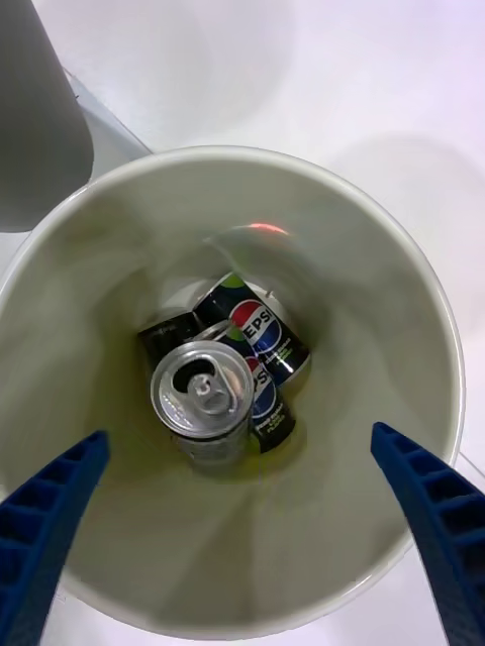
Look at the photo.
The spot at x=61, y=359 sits 231 millimeters from the camera.
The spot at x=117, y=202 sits 186 millimeters from the camera.
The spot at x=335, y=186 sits 173 millimeters from the camera.
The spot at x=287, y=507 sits 241 millimeters from the camera.
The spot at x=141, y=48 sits 394 millimeters from the camera.
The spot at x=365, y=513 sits 197 millimeters from the camera.
